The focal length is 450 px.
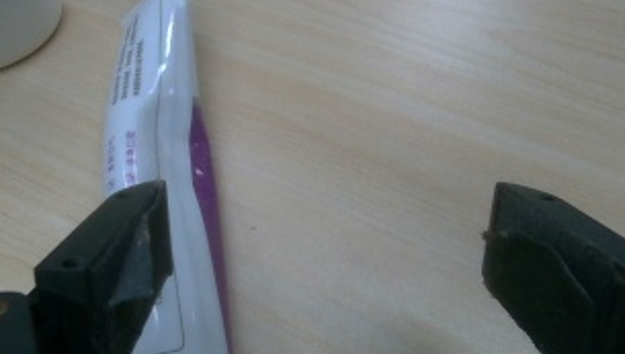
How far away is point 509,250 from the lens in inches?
3.46

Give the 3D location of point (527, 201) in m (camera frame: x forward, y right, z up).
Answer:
(0.084, 0.039, -0.005)

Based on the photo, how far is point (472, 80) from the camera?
191 mm

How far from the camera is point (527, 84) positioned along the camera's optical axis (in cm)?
18.9

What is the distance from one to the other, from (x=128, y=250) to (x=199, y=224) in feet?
0.192

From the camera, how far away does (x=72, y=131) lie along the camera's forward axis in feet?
0.579

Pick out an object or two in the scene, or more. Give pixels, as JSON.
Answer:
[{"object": "tube", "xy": [173, 183]}]

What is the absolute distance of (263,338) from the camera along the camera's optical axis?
13.4 centimetres

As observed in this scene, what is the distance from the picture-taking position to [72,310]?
0.201ft

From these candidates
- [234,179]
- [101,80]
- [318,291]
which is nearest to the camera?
[318,291]

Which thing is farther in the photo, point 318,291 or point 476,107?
point 476,107

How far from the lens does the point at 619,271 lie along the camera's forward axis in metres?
0.065

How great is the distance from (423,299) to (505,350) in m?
0.026

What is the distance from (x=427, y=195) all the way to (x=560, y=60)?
0.094m

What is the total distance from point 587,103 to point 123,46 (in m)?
0.184

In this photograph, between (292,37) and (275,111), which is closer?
(275,111)

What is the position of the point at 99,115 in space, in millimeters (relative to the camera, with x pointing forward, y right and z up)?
(181, -89, 26)

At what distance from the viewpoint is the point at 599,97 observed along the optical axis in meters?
0.185
